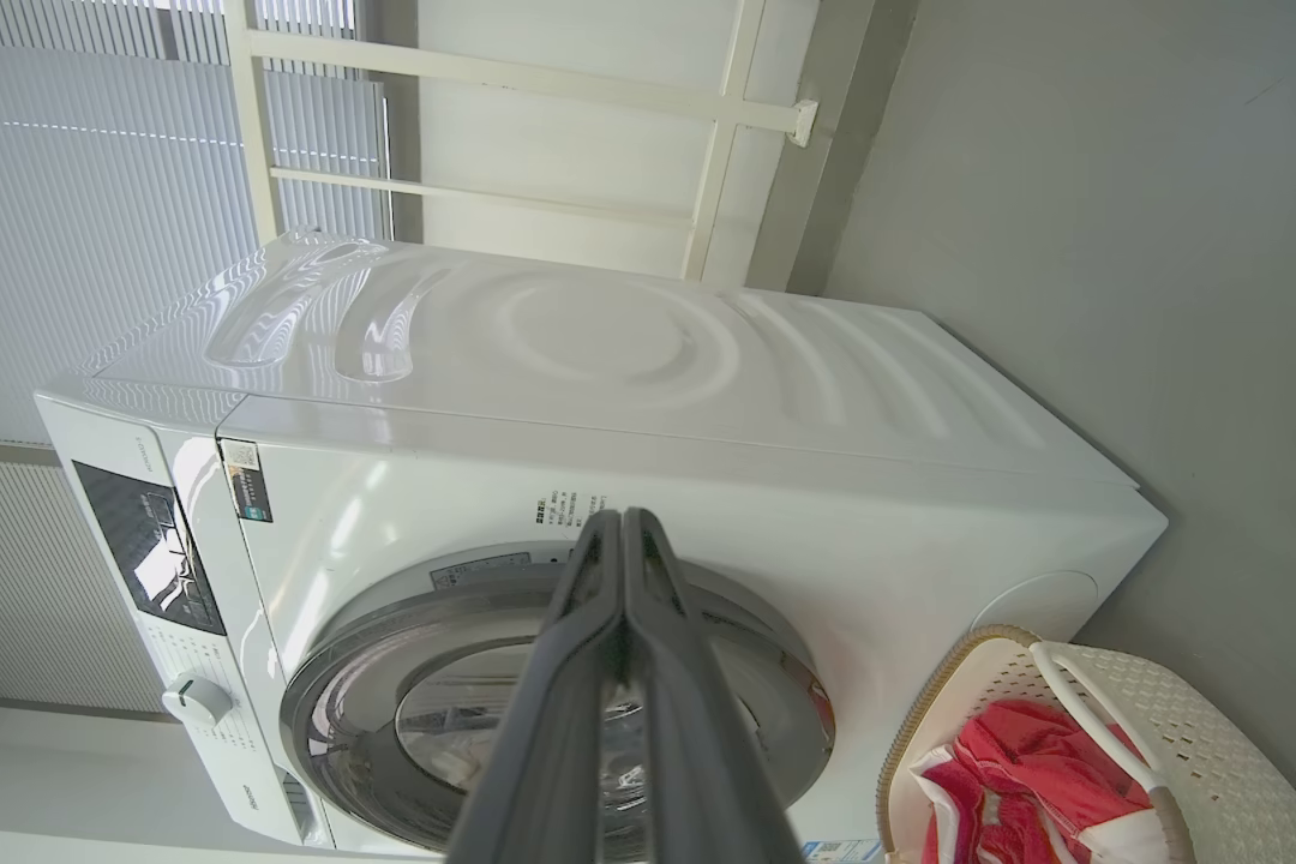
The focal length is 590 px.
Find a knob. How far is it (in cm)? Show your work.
Pixel: (195, 700)
Opposite edges: (175, 679), (219, 720)
Size in pixels = √((219 - 175)² + (720 - 679)²) = 60 px
True size ≈ 5.6 cm
Depth = focal length · true size / size in pixels = 590 · 5.6 / 60 = 55.1 cm
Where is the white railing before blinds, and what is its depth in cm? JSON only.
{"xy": [509, 72], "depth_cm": 110.8}
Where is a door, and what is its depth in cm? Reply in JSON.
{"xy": [478, 705], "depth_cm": 54.8}
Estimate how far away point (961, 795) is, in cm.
52.1
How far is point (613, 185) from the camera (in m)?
1.31
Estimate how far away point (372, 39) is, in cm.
114.8
